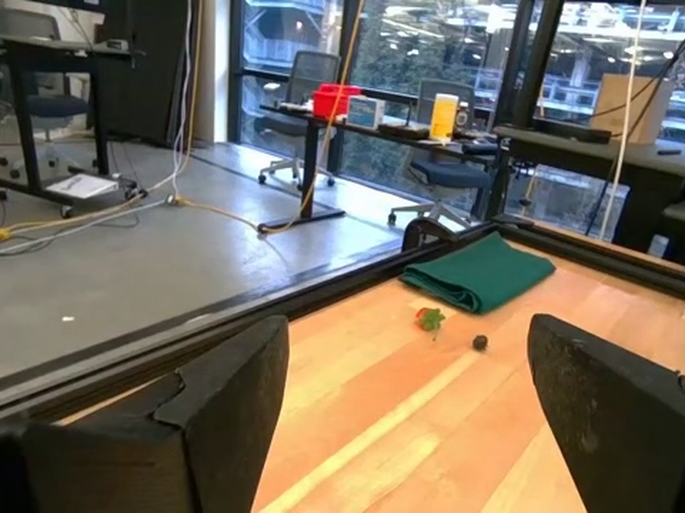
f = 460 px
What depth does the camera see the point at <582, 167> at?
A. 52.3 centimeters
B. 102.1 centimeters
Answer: B
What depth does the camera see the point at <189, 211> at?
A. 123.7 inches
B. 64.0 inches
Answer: A
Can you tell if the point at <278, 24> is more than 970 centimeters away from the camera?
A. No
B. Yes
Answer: A
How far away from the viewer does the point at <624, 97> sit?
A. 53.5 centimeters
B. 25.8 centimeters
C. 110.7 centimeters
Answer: C
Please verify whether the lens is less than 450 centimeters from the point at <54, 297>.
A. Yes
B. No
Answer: A
